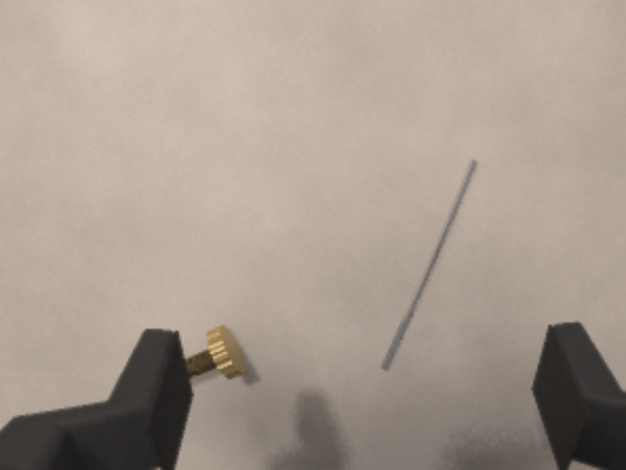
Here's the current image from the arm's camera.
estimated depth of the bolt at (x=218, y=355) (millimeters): 198
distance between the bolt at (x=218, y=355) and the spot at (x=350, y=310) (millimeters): 51
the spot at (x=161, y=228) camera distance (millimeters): 208
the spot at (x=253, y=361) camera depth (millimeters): 218
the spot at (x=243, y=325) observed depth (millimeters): 215
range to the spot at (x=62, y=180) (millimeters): 205
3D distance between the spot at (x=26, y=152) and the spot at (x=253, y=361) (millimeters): 116
